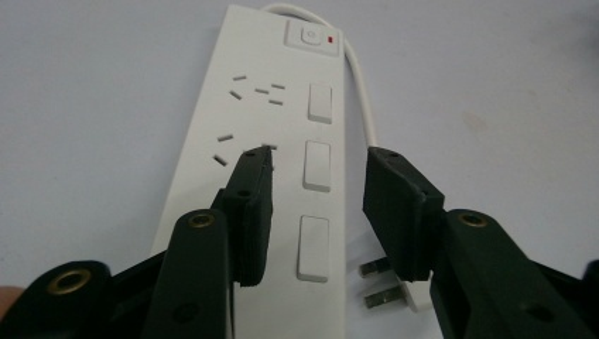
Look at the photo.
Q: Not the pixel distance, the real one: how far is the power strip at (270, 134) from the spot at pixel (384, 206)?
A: 9.4 cm
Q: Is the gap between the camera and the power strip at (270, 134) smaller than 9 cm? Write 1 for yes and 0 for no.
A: 0
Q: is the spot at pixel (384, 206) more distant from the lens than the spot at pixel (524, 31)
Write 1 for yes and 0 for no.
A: 0
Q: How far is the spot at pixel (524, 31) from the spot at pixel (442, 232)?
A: 38.5 cm
